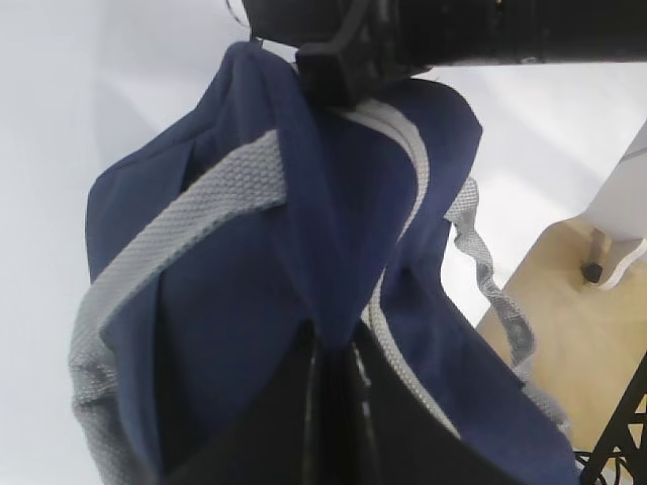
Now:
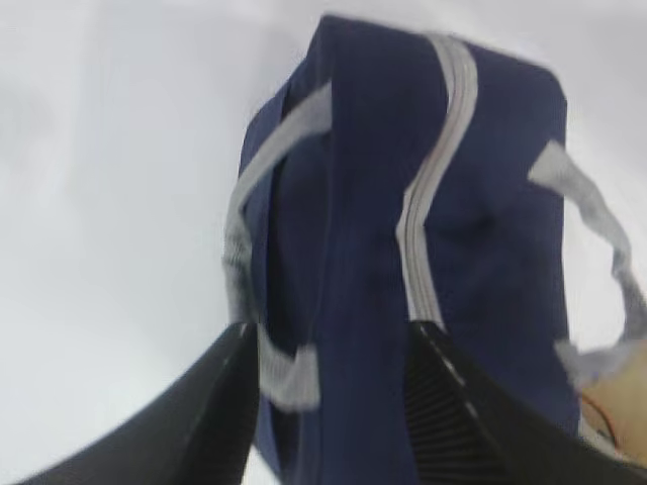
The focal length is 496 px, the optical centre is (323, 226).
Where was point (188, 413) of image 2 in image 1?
on the gripper
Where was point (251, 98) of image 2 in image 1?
[51, 169]
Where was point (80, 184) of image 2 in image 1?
out of view
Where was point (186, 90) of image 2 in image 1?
out of view
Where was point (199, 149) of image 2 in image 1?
[1, 236]
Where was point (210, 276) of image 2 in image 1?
[44, 373]
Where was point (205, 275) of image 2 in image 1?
[37, 374]
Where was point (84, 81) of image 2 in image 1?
out of view
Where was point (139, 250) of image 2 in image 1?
out of view
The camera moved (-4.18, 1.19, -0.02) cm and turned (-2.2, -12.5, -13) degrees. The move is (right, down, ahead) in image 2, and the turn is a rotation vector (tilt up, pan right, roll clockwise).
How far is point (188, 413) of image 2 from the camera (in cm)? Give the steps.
In image 1: it moves with the camera, so can't triangulate
Estimated depth: about 7.8 cm
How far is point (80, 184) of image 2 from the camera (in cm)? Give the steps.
In image 1: out of view, so can't triangulate
Estimated depth: about 38.2 cm
